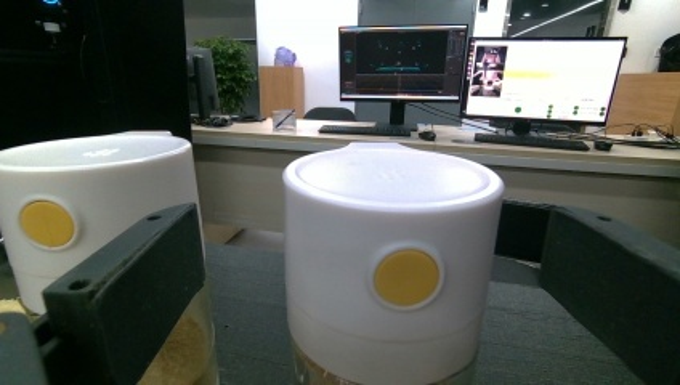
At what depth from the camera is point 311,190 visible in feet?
0.26

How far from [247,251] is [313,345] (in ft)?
0.79

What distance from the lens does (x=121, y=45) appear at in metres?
1.28

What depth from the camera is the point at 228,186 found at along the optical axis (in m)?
1.71

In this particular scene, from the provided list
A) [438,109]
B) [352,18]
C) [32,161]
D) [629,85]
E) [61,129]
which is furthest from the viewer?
[352,18]

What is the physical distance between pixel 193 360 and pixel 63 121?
1.56m

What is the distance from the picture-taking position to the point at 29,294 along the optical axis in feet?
0.35

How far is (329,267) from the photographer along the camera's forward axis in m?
0.08

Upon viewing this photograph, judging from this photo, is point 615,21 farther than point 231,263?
Yes

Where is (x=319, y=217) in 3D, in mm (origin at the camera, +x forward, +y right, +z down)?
(77, -4, 6)

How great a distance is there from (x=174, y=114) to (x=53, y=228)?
53.98 inches

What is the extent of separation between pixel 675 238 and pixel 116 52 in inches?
84.44

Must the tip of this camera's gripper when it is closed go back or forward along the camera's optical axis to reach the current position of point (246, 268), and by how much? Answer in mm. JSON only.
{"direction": "forward", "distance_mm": 176}

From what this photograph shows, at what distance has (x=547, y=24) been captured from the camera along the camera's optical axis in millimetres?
3721

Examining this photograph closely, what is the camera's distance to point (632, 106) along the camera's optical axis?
338.2 centimetres

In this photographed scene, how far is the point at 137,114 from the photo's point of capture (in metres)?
1.35

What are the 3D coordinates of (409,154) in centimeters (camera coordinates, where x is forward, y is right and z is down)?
(11.2, 2.3, -1.2)

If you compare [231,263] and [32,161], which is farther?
[231,263]

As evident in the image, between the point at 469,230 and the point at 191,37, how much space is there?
18.708 feet

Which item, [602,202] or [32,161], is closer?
[32,161]

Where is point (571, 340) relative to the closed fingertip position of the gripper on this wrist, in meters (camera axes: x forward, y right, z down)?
(0.099, 0.134, 0.085)

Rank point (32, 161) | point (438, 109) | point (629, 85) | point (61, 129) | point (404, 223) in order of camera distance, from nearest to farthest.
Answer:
1. point (404, 223)
2. point (32, 161)
3. point (61, 129)
4. point (438, 109)
5. point (629, 85)

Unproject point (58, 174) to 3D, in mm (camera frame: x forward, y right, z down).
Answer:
(94, -76, -5)

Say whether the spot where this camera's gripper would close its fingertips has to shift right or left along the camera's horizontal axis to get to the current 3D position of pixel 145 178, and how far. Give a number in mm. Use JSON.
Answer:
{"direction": "left", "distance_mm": 68}

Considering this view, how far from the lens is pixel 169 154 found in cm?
11.3

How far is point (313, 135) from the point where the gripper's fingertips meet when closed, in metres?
1.47

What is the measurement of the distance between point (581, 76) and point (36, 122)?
208.5 cm
